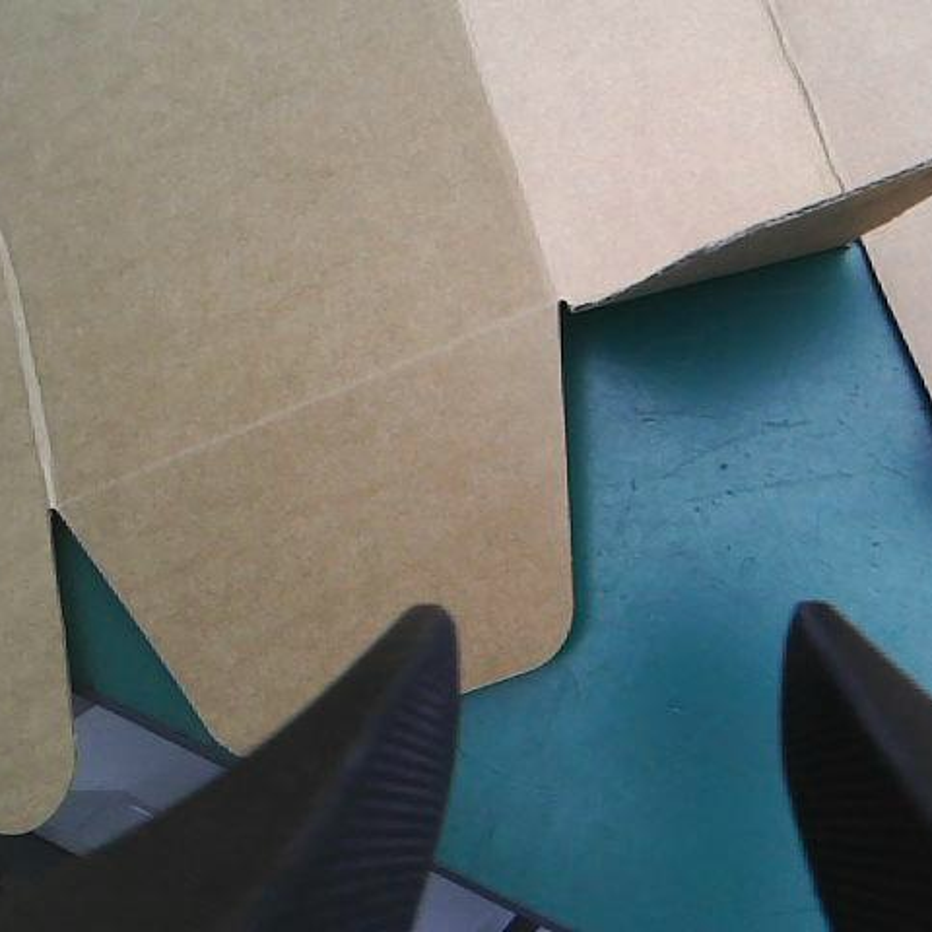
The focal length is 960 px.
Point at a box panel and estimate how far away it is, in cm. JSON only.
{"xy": [274, 253], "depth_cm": 31.6}
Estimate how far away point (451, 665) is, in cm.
11.7
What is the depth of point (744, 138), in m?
0.311
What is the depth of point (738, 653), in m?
0.287
